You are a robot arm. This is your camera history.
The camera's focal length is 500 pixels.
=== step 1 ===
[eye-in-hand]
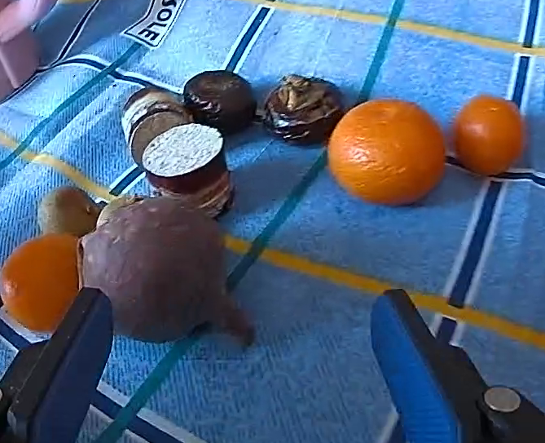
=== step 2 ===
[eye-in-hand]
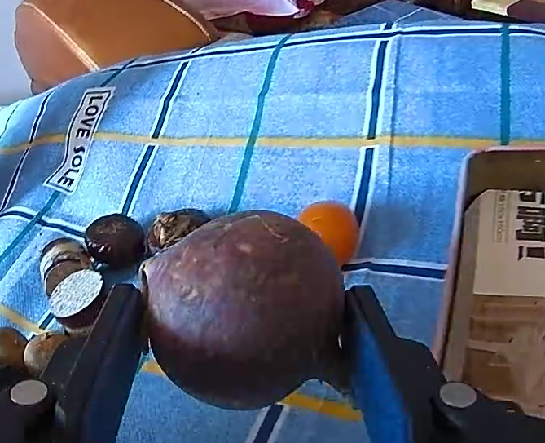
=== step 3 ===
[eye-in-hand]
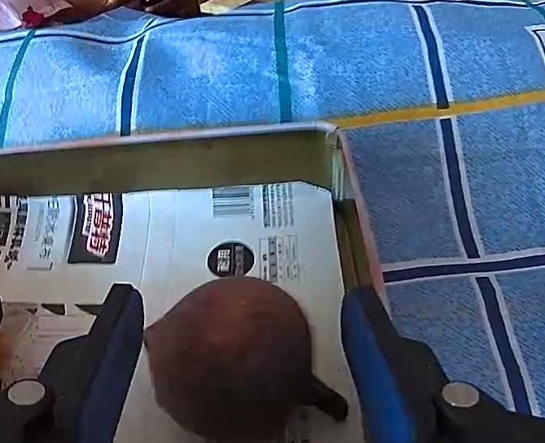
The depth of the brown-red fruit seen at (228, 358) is 0.133 m.
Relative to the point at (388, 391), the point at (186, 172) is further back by 0.130 m.
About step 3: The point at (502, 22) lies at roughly 0.238 m from the camera.
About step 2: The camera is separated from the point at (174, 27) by 1.016 m.
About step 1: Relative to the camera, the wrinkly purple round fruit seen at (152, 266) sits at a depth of 0.141 m.
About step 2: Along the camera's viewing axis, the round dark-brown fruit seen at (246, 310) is 0.100 m out.
